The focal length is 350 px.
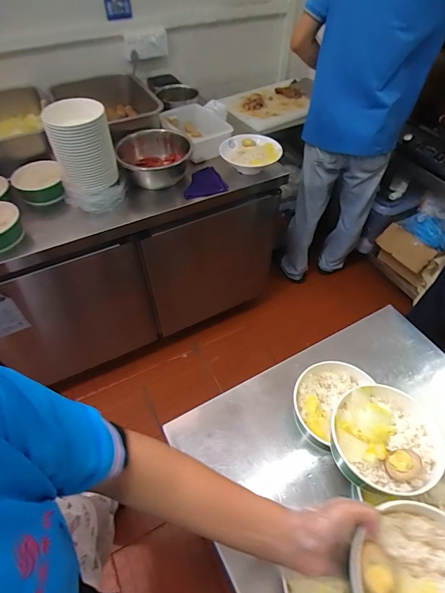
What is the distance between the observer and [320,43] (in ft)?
3.562

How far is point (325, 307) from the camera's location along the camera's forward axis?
1.726 meters

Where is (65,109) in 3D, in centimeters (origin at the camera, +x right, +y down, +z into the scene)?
(-40.6, -48.4, 89.4)

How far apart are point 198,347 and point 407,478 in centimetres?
122.4

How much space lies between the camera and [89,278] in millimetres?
1107

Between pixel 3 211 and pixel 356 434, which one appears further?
pixel 3 211

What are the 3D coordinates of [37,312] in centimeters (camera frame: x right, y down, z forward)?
(-60.3, 5.3, 112.7)

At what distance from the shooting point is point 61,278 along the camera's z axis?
1.088 meters

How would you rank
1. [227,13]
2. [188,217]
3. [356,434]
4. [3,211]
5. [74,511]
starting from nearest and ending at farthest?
[356,434] < [74,511] < [3,211] < [188,217] < [227,13]

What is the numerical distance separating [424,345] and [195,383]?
105.5 centimetres

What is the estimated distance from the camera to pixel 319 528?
372 mm

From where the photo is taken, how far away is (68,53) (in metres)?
1.062

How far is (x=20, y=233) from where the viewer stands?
0.948m

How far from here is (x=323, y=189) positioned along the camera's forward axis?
1.430m

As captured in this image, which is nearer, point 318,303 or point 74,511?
point 74,511

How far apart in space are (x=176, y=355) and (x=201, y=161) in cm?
87.2

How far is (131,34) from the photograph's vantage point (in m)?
1.138

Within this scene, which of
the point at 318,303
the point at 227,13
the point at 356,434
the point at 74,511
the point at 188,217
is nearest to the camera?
the point at 356,434

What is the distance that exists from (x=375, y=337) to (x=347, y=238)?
1051 millimetres

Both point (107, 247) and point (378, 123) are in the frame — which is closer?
point (107, 247)

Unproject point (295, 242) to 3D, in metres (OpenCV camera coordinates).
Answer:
(0.369, -0.275, 1.751)

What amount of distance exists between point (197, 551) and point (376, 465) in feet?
3.085

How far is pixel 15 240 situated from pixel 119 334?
46.4cm
